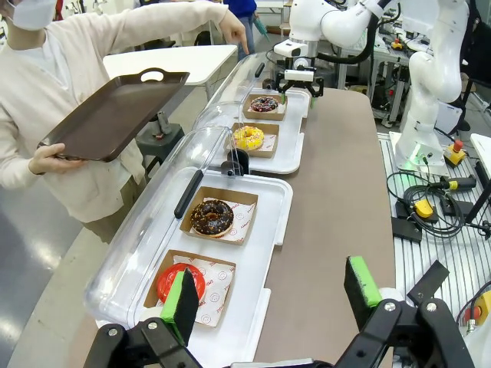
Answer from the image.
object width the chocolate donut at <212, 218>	0.090 m
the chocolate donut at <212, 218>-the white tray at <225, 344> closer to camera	The white tray
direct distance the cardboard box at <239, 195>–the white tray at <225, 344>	0.329 m
